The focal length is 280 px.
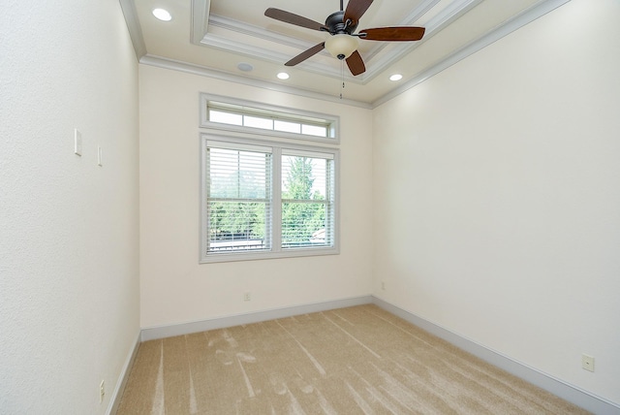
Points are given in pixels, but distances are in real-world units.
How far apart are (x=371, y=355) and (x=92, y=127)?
2.94m

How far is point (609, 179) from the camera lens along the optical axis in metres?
1.93

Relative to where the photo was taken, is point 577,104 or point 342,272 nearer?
point 577,104

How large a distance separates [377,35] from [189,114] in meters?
2.26

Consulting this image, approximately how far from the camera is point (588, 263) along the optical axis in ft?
6.66

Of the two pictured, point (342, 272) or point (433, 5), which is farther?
point (342, 272)

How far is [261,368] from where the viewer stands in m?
2.51

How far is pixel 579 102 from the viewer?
208cm

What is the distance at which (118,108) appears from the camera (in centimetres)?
218

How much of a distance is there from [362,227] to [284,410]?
9.15 feet

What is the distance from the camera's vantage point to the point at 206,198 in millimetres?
3357

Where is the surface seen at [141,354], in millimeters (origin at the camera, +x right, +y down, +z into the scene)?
(-1680, 1467, 2752)

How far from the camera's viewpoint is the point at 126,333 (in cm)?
237

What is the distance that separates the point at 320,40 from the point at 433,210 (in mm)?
2392

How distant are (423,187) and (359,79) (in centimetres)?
165

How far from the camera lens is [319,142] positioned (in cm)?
399

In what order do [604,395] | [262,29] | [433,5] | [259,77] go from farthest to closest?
[259,77]
[262,29]
[433,5]
[604,395]

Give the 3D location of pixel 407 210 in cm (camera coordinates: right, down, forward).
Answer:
(131, 5, 370)

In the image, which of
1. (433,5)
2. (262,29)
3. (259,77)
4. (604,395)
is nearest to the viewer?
(604,395)

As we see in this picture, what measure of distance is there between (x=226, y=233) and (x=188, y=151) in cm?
108

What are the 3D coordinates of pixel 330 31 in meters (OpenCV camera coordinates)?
(0.16, -1.37, 2.14)

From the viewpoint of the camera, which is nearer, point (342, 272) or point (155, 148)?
point (155, 148)

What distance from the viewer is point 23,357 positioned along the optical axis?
0.89m
